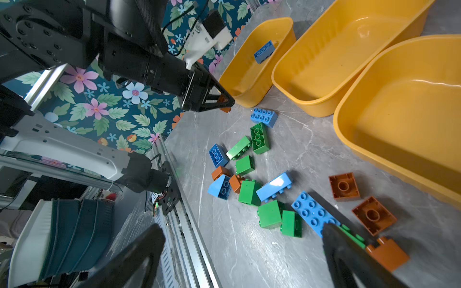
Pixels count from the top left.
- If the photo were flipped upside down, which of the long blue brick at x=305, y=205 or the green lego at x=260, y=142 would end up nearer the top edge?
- The long blue brick
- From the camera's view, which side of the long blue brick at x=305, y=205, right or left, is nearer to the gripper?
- Left
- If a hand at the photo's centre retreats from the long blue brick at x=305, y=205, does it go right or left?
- Left
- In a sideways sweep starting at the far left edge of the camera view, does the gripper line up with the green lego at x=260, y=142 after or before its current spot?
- After
